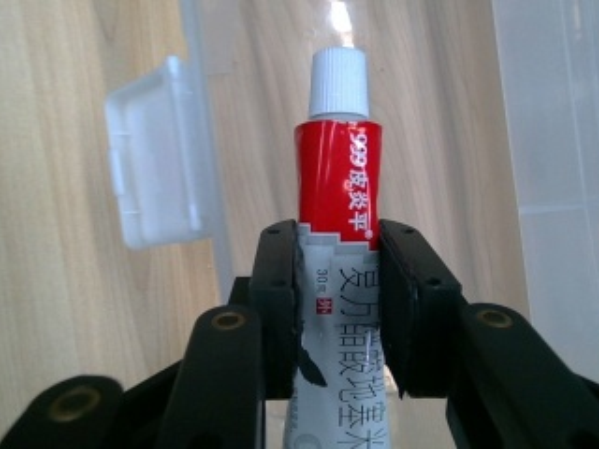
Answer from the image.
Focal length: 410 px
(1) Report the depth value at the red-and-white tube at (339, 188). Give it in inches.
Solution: Looks like 3.4 in.
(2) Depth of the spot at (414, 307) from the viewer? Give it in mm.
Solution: It's roughly 72 mm from the lens.
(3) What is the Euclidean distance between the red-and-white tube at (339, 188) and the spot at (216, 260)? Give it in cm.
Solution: Just about 16.7 cm.
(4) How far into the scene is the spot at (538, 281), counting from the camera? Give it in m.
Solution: Close to 0.286 m.
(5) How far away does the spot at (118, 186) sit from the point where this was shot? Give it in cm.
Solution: Approximately 17.9 cm.
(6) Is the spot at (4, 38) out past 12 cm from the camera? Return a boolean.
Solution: true
